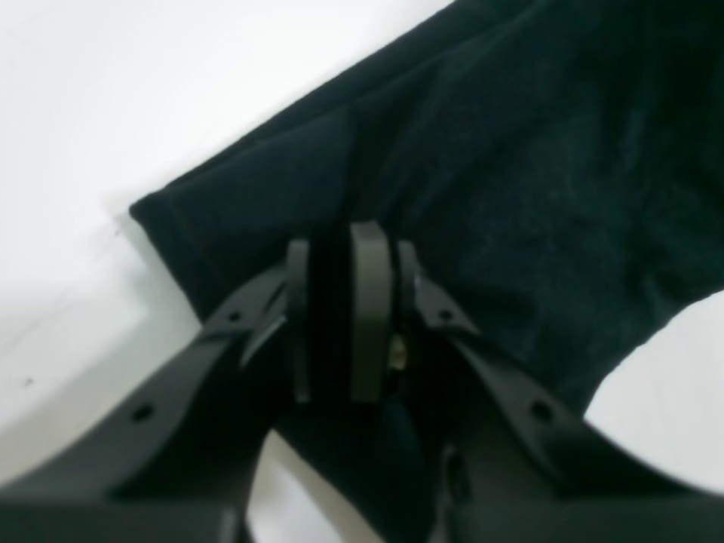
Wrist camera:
Query: Is the separation between the spot at pixel (508, 400) and the camera under 3.5 centimetres?
Result: No
Query: Q: distance between the spot at pixel (511, 326) and the spot at pixel (255, 23)? Roughly is fine. Don't use digits.
Result: Twelve centimetres
Query: Tell me the distance from the viewpoint to the spot at pixel (274, 506). Roughly is fine. Don't use digits.
Result: Twelve centimetres
Query: How much distance separates the camera from the spot at pixel (255, 23)? Roughly is fine. Don't use digits.
Result: Twelve centimetres
Query: Find the depth of the spot at pixel (511, 326). Roughly is fine. Don't use digits.
Result: Fourteen centimetres
Query: What depth does the camera see the spot at pixel (509, 326) at? Roughly is fine. Don't use digits.
Result: Fourteen centimetres
Query: depth of the spot at pixel (632, 80)
Roughly is fine. Don't use digits.
Result: Sixteen centimetres
